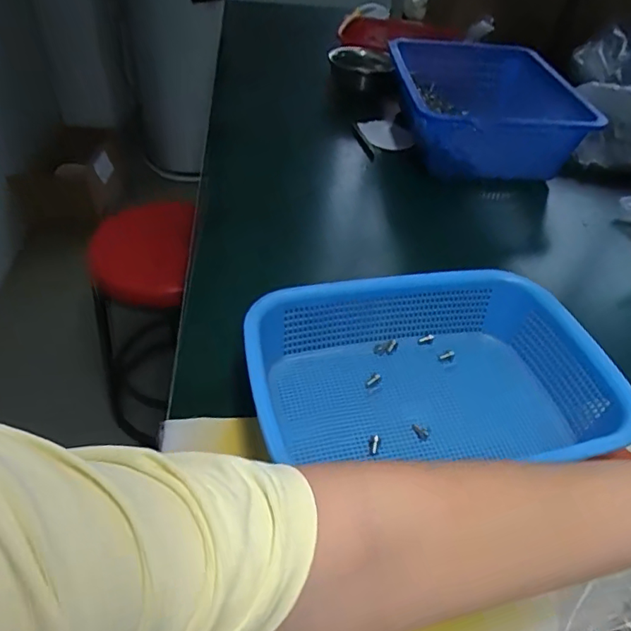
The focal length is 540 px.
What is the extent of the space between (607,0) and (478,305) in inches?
38.41

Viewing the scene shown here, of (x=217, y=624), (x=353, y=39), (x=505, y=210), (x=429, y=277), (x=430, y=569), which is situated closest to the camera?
(x=217, y=624)

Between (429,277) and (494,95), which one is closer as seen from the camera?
(429,277)

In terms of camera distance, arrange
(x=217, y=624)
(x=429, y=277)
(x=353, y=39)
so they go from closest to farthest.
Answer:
(x=217, y=624), (x=429, y=277), (x=353, y=39)

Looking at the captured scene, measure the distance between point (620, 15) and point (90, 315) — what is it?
1.406 meters

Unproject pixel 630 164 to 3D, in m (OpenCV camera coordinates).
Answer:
(0.482, -0.230, 0.827)

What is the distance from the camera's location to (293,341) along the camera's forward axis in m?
0.499

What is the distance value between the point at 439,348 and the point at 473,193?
1.467ft

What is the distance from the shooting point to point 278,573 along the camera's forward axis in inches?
8.33

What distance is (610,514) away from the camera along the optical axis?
268 mm

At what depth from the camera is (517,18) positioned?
1115mm

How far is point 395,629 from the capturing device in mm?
257

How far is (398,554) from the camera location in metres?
0.237

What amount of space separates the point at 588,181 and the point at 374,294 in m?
0.546

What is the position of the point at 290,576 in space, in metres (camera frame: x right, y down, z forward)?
(-0.010, 0.103, 0.214)

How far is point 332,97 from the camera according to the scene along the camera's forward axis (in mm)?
1014

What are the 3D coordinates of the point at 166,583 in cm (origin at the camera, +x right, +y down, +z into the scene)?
(-5.3, 9.6, 19.3)

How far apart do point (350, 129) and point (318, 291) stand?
69.2 centimetres

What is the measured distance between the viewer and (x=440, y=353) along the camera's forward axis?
51.9cm

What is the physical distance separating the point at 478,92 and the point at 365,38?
0.287 meters

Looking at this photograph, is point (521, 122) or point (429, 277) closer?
point (429, 277)

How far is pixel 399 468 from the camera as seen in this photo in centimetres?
26.1

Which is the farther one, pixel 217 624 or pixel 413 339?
pixel 413 339
